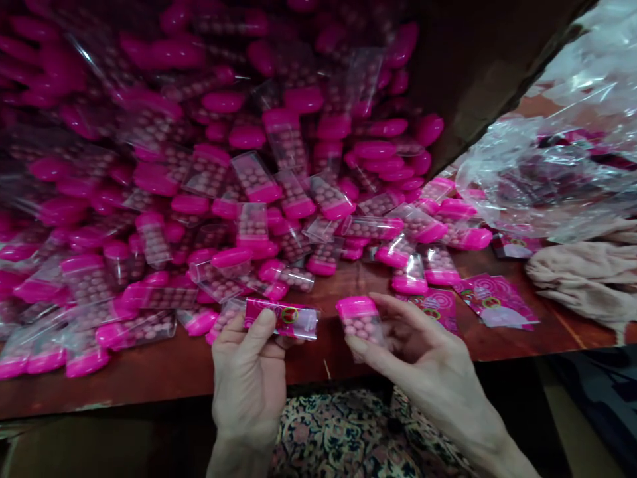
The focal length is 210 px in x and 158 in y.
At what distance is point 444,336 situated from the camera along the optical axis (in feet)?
0.579

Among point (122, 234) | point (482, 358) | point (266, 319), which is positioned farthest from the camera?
point (482, 358)

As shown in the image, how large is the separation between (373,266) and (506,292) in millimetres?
155

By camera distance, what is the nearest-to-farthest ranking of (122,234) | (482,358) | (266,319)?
(266,319)
(122,234)
(482,358)

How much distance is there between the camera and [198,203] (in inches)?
8.18

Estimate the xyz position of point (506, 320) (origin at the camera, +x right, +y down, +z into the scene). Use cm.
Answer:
(20.8, 12.0, 26.7)

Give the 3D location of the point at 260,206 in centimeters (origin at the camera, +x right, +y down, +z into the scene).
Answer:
(-6.2, -4.5, 21.3)

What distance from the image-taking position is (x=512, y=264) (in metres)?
0.312

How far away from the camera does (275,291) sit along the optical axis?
0.811 feet

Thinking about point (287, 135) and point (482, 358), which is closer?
point (287, 135)

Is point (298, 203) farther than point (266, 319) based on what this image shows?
Yes

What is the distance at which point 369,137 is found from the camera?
21.6cm

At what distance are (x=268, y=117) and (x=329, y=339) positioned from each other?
0.316 meters

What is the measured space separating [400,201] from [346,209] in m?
0.085

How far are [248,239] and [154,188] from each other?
11.2 centimetres

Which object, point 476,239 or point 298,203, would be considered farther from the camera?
point 476,239

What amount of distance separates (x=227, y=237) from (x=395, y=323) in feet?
0.732

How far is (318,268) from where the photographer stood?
277mm

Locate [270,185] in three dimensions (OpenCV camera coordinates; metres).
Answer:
(-0.052, -0.076, 0.216)

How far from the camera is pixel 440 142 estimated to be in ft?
0.776

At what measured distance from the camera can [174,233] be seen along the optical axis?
0.209 metres

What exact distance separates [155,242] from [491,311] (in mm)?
386

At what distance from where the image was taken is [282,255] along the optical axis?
0.910 ft
